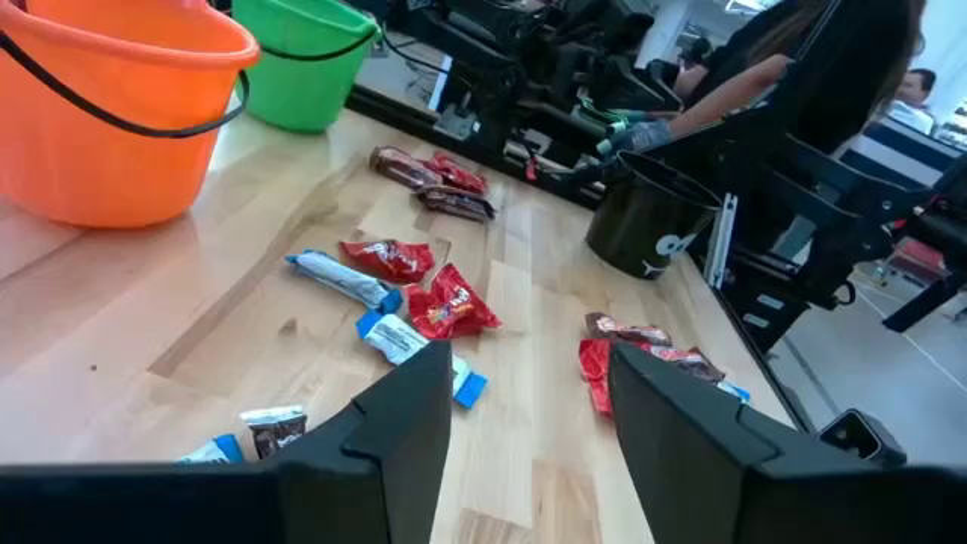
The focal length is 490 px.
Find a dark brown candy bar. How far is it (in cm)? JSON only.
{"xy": [444, 198], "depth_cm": 53.7}
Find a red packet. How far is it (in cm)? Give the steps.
Position in the image: (398, 262)
Endpoints: (346, 253), (431, 267)
Size in pixels = √((431 - 346)² + (267 - 253)²) = 86 px
True size ≈ 7.1 cm
Depth = focal length × true size / size in pixels = 490 × 7.1 / 86 = 40.5 cm
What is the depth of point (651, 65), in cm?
60.7
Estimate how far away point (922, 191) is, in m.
0.724
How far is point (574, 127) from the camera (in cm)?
103.8
